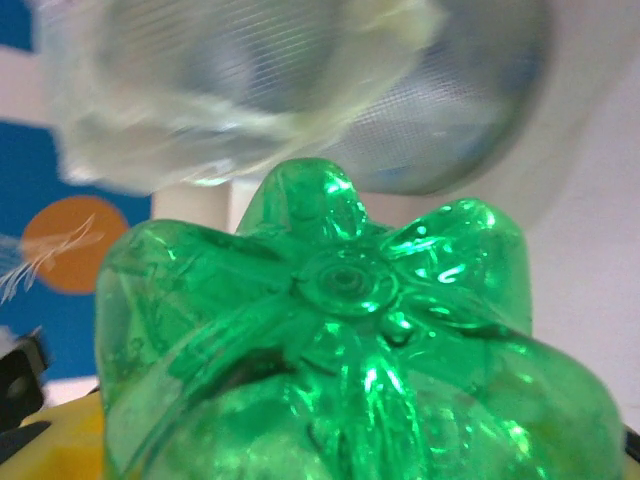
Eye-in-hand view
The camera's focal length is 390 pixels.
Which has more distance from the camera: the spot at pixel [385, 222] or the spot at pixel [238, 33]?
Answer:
The spot at pixel [385, 222]
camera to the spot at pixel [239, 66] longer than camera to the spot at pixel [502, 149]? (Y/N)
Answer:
N
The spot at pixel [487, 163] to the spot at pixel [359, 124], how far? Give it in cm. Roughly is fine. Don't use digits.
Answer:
Fourteen centimetres
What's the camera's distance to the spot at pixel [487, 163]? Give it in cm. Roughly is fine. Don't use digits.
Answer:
Thirty-one centimetres
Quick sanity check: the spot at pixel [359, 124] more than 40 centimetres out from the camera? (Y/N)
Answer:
N
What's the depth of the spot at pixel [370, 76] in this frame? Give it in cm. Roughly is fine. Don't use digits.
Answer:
Nineteen centimetres
